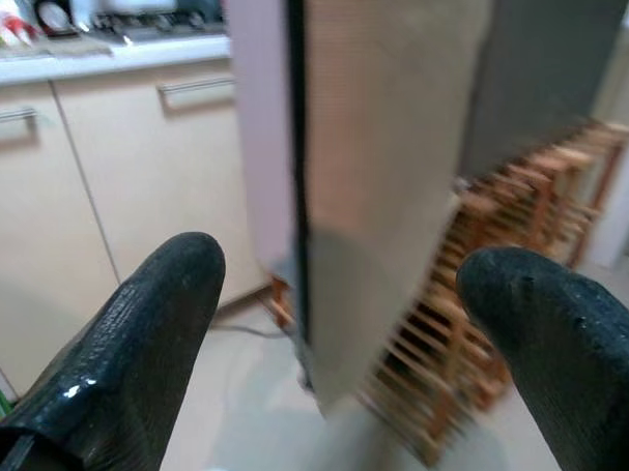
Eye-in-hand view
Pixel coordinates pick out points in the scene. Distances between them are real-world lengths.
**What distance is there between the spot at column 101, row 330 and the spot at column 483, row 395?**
997 mm

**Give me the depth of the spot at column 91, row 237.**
864 mm

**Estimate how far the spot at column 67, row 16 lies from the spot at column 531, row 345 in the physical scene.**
1259 mm

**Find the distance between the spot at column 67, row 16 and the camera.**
1012 mm

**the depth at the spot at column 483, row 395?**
913 mm

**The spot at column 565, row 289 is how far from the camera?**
73 mm

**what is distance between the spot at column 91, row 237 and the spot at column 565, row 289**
939 mm

